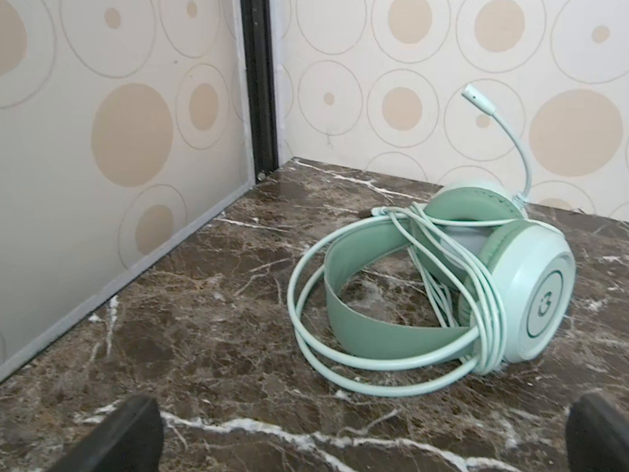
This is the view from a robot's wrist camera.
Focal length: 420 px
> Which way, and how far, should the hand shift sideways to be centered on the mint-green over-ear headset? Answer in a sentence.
Taken left-right from the claw, the mint-green over-ear headset is located 9.4 cm to the right.
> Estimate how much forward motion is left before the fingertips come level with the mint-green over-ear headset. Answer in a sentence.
For the fingertips to be even with the mint-green over-ear headset, the arm must advance 18.3 cm.
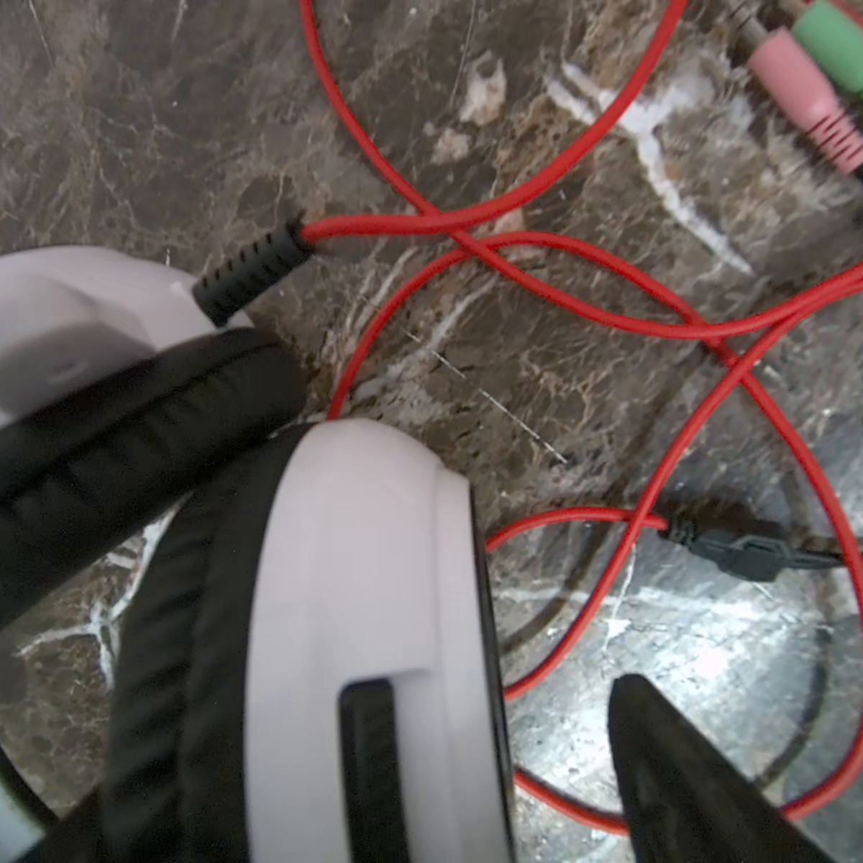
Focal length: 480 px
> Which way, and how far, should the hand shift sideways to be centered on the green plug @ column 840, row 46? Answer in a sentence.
Taken left-right from the claw, the green plug @ column 840, row 46 is located 9.5 cm to the right.
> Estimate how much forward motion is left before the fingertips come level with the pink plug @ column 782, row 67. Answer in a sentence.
For the fingertips to be even with the pink plug @ column 782, row 67, the arm must advance 7.3 cm.
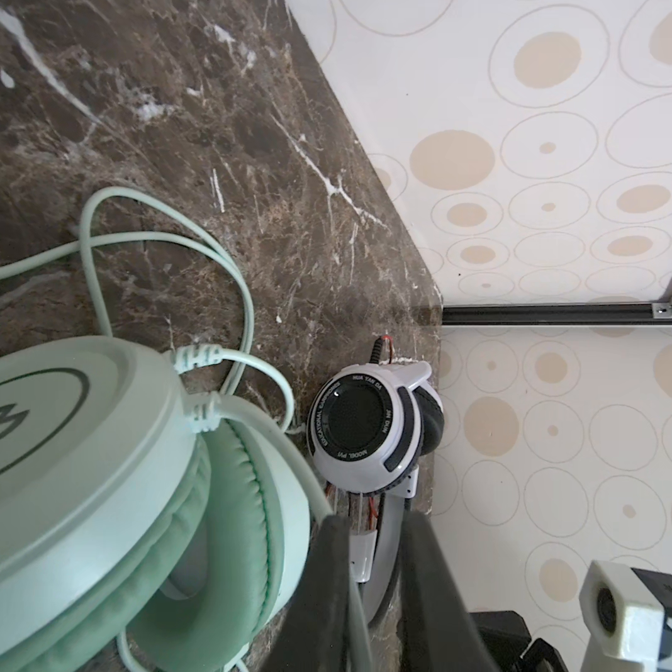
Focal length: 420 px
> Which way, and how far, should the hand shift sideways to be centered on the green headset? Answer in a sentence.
Taken left-right from the claw, the green headset is located 7.2 cm to the left.
